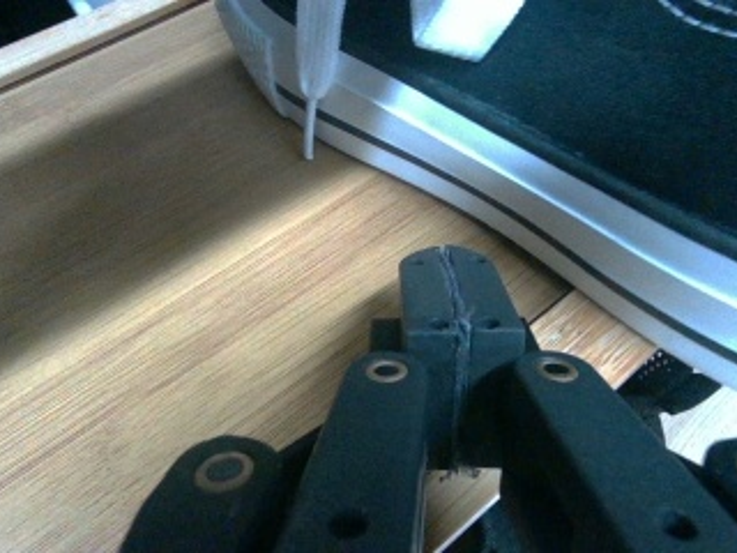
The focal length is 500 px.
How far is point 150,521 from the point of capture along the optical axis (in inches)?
2.06

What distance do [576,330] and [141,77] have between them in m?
0.166

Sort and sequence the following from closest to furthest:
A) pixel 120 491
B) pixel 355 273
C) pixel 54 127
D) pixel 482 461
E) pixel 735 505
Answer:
pixel 735 505, pixel 482 461, pixel 120 491, pixel 355 273, pixel 54 127

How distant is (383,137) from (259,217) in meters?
0.040

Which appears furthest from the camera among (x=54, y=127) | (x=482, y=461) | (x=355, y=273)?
(x=54, y=127)

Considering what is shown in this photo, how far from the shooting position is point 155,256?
0.441 ft

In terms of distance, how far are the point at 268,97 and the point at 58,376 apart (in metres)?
0.096

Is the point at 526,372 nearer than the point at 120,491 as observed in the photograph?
Yes

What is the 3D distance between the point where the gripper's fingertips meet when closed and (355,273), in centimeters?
2.3

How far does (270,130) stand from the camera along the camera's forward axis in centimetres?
15.6

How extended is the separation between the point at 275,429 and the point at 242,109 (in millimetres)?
105

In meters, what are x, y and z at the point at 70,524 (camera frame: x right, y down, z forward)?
(-0.058, 0.048, 0.100)

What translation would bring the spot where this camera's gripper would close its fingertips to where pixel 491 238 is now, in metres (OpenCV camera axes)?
(0.015, -0.017, 0.010)

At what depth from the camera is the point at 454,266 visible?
0.305ft

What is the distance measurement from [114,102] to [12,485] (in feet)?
0.402

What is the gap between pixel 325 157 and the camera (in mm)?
146

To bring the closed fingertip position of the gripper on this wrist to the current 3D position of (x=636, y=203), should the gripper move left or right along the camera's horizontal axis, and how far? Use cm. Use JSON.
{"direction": "right", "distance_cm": 3.5}

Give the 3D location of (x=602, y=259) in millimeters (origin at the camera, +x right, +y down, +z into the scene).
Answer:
(47, -4, 98)

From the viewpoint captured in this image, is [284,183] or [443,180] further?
[284,183]

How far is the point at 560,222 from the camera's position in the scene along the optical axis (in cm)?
10.2

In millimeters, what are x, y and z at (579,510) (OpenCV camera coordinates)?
(23, 25, 53)

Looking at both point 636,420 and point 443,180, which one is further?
point 443,180

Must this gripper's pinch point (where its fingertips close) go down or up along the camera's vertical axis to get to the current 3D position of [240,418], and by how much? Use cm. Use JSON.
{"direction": "down", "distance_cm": 2.2}

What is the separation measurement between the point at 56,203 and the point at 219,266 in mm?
60

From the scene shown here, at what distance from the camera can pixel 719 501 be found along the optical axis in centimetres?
5.3

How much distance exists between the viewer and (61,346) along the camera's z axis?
4.85 inches

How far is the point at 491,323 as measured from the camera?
0.078 meters
